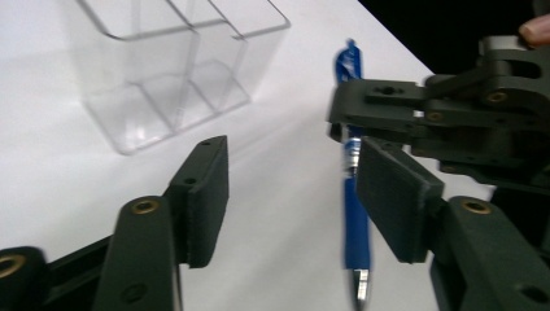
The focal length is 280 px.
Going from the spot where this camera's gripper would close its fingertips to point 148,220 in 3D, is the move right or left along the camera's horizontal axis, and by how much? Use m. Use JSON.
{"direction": "left", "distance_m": 0.039}

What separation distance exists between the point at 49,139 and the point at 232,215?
0.130 metres

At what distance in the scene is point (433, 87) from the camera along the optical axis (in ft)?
0.397

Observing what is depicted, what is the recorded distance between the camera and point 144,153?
0.202m

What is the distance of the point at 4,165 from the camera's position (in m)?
0.166

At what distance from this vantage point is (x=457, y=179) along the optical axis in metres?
0.334

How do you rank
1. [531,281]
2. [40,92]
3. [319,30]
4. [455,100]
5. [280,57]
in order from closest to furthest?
1. [531,281]
2. [455,100]
3. [40,92]
4. [280,57]
5. [319,30]

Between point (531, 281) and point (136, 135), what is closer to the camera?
point (531, 281)

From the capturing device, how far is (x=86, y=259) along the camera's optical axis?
0.066 m

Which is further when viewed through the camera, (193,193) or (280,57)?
(280,57)

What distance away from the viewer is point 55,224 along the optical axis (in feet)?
0.529

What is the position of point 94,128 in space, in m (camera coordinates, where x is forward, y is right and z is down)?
(0.197, -0.127, -0.019)

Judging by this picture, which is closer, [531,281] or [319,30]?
[531,281]

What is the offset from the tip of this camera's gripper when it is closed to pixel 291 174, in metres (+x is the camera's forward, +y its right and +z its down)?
(0.132, 0.004, 0.014)

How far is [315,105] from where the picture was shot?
30.2cm

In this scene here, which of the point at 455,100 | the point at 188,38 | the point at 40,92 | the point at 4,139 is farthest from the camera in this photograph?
the point at 40,92

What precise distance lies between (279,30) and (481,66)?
0.126m

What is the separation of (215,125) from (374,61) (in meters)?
0.272

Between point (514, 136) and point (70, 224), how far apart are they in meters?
0.244

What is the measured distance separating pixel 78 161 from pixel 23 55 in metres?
0.096

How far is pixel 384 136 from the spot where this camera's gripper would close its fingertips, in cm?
6.1

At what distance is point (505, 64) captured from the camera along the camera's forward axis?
105 mm

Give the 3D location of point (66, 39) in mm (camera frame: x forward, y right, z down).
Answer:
(222, -166, -93)

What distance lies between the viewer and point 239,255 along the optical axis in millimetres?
192

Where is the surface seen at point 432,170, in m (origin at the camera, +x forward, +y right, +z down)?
(0.324, 0.182, 0.017)

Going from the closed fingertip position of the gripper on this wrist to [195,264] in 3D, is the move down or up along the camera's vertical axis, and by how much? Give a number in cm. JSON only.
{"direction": "down", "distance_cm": 2.9}

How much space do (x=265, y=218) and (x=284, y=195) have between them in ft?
0.090
